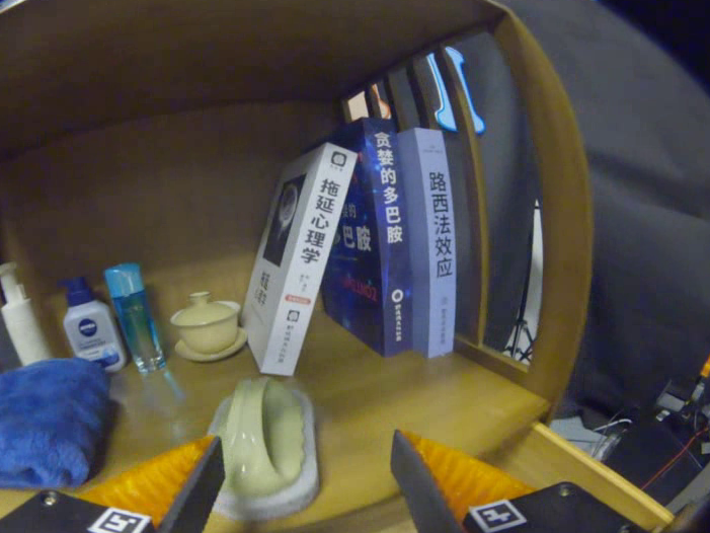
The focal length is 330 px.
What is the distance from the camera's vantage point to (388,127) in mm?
297

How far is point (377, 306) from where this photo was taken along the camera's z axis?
33.0 cm

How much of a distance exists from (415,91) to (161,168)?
0.325m

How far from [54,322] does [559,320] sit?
22.40 inches

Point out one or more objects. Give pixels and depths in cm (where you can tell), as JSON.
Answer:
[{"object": "pale green dish", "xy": [266, 440], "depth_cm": 15.2}, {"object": "folded blue towel", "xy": [21, 423]}, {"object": "clear blue bottle", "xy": [134, 316]}, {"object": "saucer", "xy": [200, 357], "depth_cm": 31.6}, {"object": "white pump bottle", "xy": [17, 316]}]

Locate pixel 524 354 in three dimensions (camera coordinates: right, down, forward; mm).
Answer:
(682, 362, 1151)

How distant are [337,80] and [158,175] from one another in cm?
27.4

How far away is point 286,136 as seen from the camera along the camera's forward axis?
439 millimetres

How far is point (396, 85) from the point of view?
332 mm

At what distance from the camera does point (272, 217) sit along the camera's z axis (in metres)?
0.401

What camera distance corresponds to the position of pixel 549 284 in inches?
8.68

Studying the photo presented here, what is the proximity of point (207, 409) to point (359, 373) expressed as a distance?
14.8cm

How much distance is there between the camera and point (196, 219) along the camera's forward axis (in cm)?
39.7

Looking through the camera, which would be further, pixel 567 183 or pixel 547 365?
pixel 547 365

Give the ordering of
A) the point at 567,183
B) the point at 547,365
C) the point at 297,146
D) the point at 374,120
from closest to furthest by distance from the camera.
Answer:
the point at 567,183, the point at 547,365, the point at 374,120, the point at 297,146

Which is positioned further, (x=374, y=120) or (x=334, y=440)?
(x=374, y=120)

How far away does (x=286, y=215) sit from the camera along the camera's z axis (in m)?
0.343

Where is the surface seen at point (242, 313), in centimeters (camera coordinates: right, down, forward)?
(-14.9, 7.0, 42.0)
